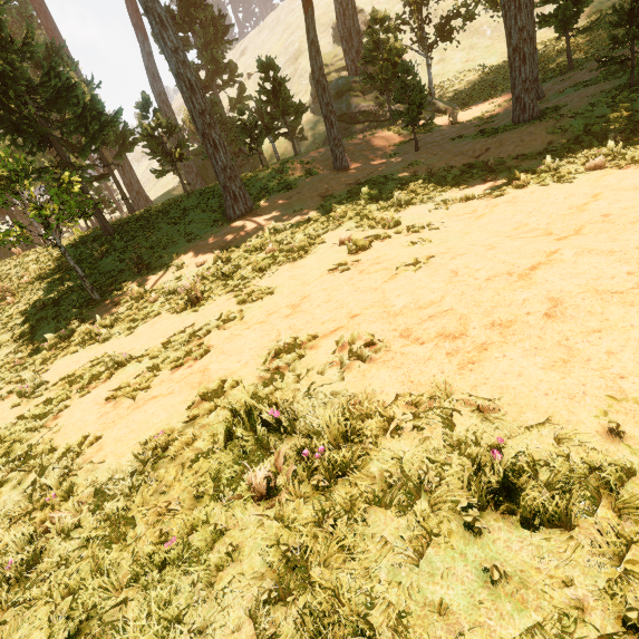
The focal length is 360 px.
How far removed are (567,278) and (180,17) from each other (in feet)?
125

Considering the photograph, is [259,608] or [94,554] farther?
[94,554]

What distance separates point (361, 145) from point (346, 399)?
1859cm

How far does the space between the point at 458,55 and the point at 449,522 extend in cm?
4161

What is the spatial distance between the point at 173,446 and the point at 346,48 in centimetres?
3157

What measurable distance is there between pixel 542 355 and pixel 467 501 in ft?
6.14

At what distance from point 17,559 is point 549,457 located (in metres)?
4.46

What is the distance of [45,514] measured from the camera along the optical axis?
380 centimetres

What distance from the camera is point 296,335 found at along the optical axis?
564 cm

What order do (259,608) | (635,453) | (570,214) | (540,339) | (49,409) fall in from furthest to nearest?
(570,214) → (49,409) → (540,339) → (635,453) → (259,608)

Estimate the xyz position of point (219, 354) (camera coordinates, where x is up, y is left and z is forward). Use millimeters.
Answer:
(-588, 1734, 6114)

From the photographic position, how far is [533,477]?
7.96 ft

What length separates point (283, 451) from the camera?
313 cm

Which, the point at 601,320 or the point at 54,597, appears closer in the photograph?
the point at 54,597

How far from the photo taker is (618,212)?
6.89 m

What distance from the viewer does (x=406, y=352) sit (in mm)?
4148

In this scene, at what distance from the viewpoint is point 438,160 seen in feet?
49.5

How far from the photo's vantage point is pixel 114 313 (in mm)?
11717

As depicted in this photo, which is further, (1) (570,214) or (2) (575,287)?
(1) (570,214)

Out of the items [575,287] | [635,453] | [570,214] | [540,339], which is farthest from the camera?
[570,214]

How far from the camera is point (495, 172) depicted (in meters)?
12.2

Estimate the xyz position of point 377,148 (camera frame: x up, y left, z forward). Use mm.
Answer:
(9023, -3040, 18719)

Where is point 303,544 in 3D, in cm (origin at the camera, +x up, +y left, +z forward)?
(-147, 10, 236)
